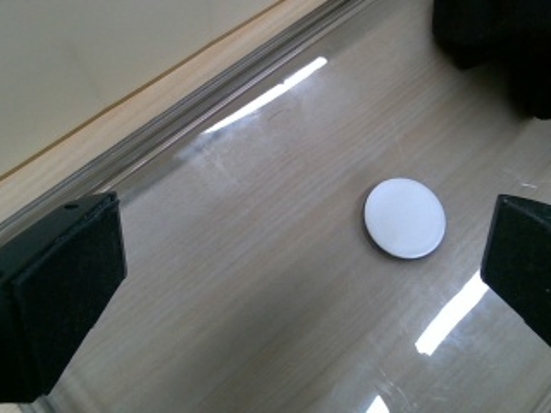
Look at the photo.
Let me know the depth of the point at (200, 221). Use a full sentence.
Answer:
Measured from the camera, the point at (200, 221) is 15.7 cm away.
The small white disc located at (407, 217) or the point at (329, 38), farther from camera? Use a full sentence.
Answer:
Of the small white disc located at (407, 217) and the point at (329, 38), the more distant from the viewpoint is the point at (329, 38).
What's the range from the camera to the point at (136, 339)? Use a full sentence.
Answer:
Measured from the camera, the point at (136, 339) is 14.2 cm away.
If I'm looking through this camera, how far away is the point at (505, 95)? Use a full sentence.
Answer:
Relative to the camera, the point at (505, 95) sits at a depth of 18.8 cm.
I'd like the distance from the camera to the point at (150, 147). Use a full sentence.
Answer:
The distance from the camera to the point at (150, 147) is 16.5 cm.
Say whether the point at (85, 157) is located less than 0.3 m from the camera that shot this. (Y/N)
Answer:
Y
